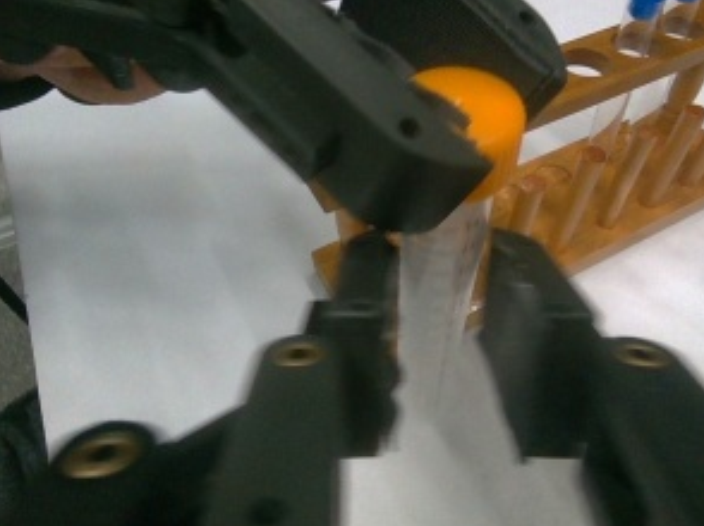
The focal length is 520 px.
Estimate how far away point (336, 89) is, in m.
0.065
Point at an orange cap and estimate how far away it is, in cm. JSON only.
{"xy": [484, 96], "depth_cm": 8.0}
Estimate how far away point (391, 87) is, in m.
0.068
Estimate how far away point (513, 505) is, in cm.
19.3
